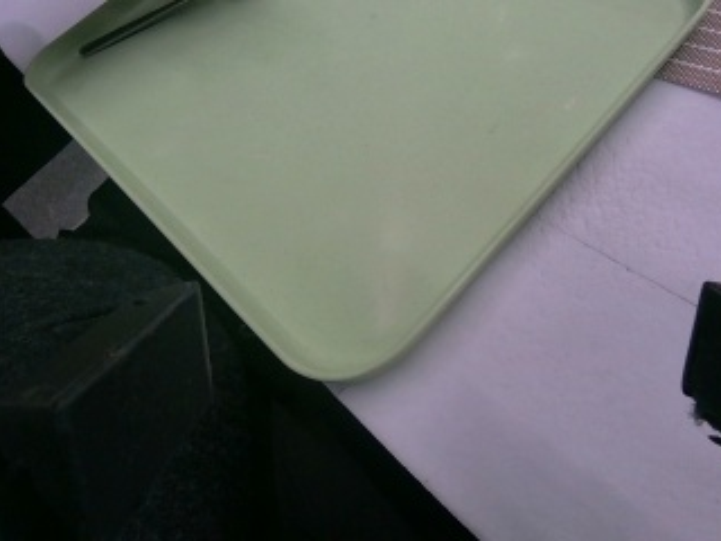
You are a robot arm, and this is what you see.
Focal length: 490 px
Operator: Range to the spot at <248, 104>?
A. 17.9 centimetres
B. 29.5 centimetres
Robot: B. 29.5 centimetres
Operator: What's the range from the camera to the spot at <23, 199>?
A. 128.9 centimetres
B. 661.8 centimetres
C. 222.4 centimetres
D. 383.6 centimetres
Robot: A. 128.9 centimetres
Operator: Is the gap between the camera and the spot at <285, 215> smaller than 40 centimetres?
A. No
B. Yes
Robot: B. Yes
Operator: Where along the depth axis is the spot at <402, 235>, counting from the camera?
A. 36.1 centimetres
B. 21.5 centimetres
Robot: B. 21.5 centimetres
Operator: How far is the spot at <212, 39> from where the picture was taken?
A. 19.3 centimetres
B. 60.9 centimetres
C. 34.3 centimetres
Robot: C. 34.3 centimetres
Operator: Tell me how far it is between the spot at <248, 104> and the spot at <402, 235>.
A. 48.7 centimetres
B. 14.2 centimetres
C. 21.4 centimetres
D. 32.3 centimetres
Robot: B. 14.2 centimetres
